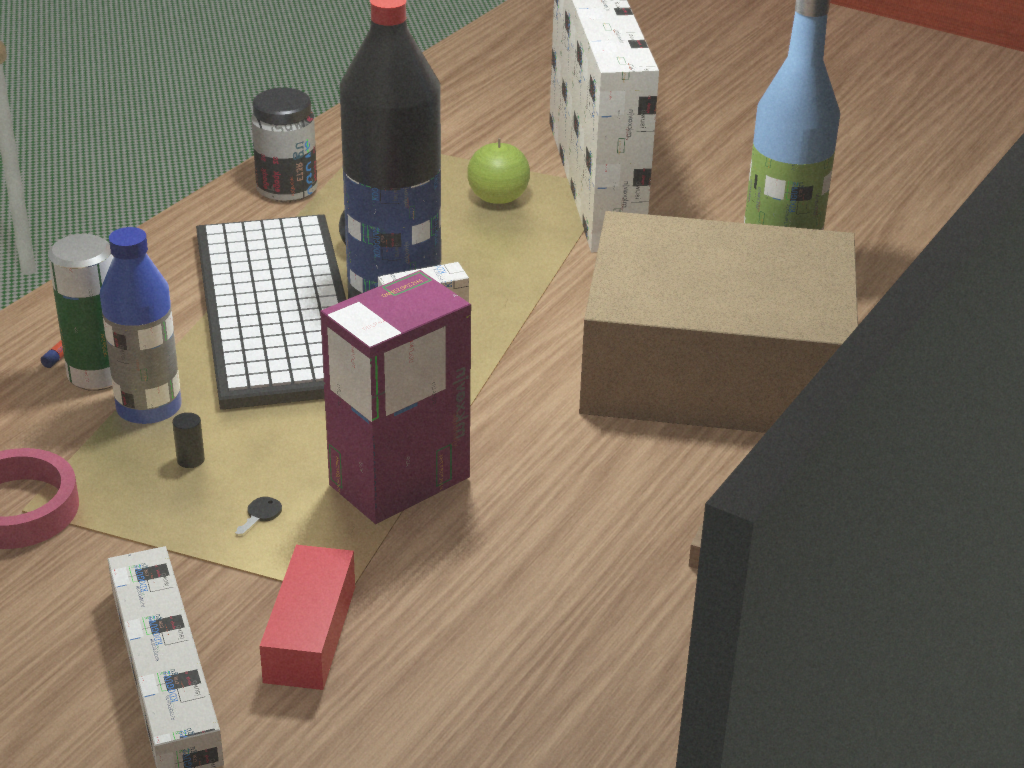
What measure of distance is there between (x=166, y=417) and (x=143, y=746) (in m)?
0.375

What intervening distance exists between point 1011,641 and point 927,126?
0.792m

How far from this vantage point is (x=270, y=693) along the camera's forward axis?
1.228 metres

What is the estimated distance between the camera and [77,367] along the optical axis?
1504 millimetres

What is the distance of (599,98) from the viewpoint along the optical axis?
163.0 centimetres

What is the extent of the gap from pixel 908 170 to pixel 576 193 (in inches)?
14.92

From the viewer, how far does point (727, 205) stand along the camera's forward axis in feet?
5.950

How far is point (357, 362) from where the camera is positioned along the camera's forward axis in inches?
51.20

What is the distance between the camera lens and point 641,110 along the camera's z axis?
1.643 metres

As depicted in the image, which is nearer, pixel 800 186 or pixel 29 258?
pixel 800 186

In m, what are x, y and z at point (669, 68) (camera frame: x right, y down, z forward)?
(0.191, -0.382, 2.082)

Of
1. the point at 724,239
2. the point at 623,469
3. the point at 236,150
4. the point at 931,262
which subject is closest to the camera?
the point at 931,262

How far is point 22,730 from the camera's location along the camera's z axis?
3.919 ft

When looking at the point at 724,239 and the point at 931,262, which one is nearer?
the point at 931,262

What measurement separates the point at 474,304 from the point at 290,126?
0.284m

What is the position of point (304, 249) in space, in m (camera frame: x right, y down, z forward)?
(-0.203, -0.132, 1.687)

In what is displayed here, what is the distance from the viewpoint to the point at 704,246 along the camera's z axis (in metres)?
1.550
